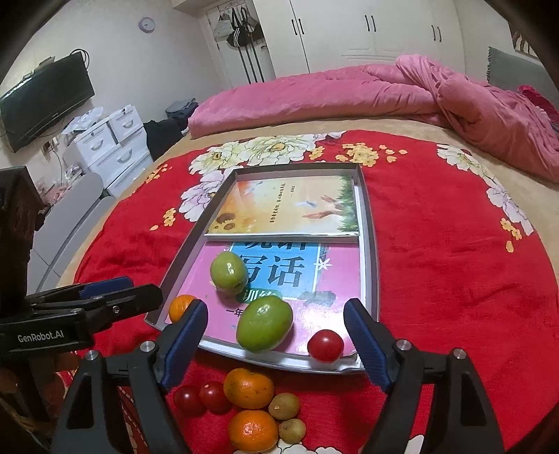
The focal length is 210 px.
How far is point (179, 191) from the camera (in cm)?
41.4
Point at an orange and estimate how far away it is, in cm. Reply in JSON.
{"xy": [249, 390], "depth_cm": 13.7}
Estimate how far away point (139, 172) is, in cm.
123.9
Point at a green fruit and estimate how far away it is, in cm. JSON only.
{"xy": [265, 323], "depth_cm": 16.4}
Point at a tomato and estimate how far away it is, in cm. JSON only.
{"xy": [325, 347], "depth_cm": 15.2}
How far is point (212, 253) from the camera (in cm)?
28.2
